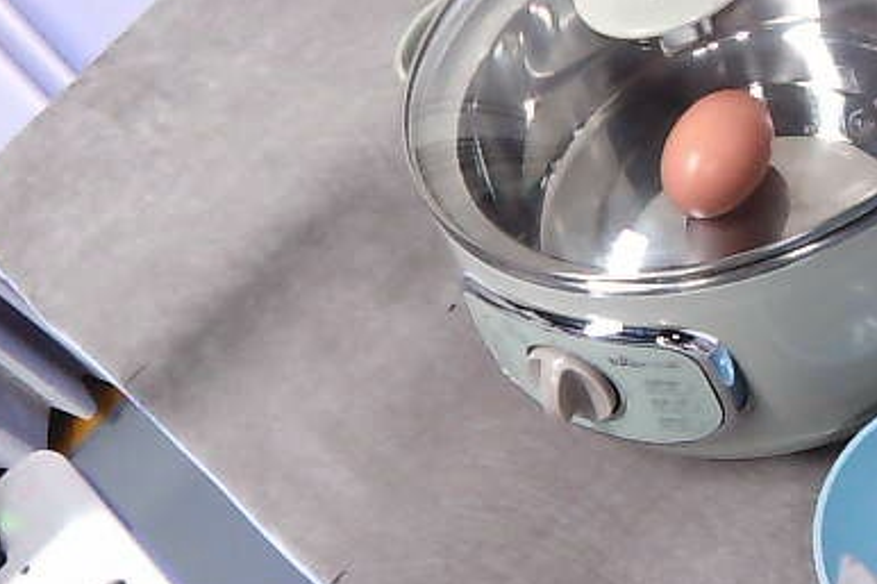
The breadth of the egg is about 4cm.
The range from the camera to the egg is 42cm.
